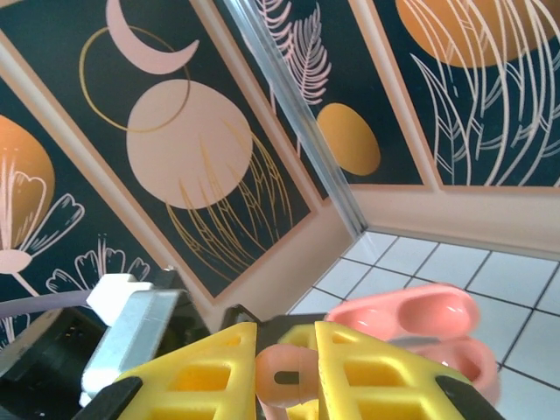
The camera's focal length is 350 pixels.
Operator: Does the point at x=30, y=228 fall at a range of less than 36 centimetres from the camera?
Robot: Nope.
Operator: How far apart are the open case at x=420, y=328 and the coral-pink earbud at x=284, y=385 in real space, point to point? Round it. Spell it out.
Robot: Seven centimetres.
Operator: Could you estimate how far the coral-pink earbud at x=284, y=385 is from the camera? Round it. Spell it out.
Robot: Nine centimetres.
Operator: Measure how far the point at x=41, y=402 and the point at x=30, y=228 are from each other. Round it. Spell it out.
Robot: Forty-nine centimetres.
Operator: camera distance: the point at x=41, y=402 less than the open case at x=420, y=328?
Robot: Nope.
Operator: What's the range from the camera to the point at x=45, y=87? Round it. Spell it out.
Robot: Fifty-six centimetres.
Operator: Say whether the point at x=204, y=224 sits closer to the lens than the point at x=71, y=136 does.
Robot: Nope.
